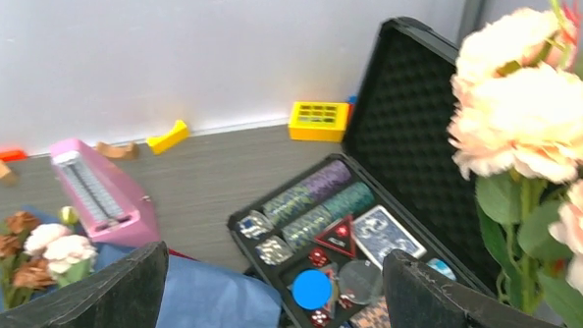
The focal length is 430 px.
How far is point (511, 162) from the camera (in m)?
0.22
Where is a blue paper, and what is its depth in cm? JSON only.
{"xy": [222, 305], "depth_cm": 54.9}
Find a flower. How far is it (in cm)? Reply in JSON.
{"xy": [534, 128], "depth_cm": 21.0}
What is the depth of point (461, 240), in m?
0.54
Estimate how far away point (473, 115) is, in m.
0.23
